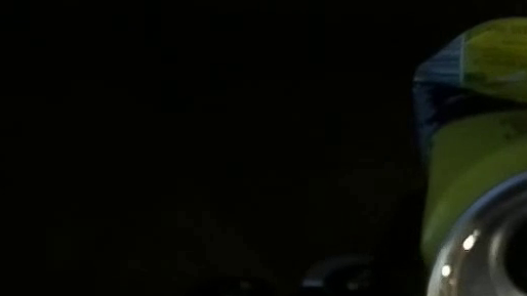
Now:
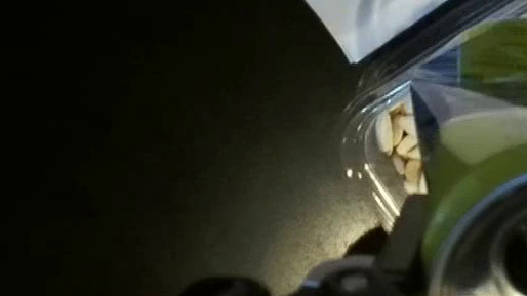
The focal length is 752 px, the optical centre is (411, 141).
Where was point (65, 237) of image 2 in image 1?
out of view
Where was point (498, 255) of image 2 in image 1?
moved
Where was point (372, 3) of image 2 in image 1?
out of view
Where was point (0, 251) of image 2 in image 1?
out of view
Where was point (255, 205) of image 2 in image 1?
out of view
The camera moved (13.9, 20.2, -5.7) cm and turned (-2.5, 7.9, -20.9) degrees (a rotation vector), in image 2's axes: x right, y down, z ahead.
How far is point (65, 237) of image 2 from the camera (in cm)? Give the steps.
In image 1: out of view, so can't triangulate
Depth by eye ≈ 43.6 cm
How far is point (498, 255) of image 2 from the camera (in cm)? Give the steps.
In image 1: it moved, so can't triangulate
Depth by eye ≈ 14.5 cm
